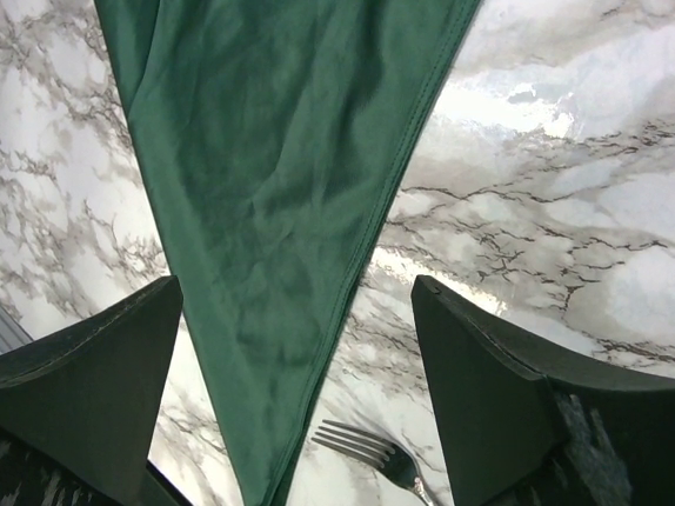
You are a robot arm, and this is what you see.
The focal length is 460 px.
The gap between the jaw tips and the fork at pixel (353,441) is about 19.9cm.
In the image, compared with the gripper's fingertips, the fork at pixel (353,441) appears lower.
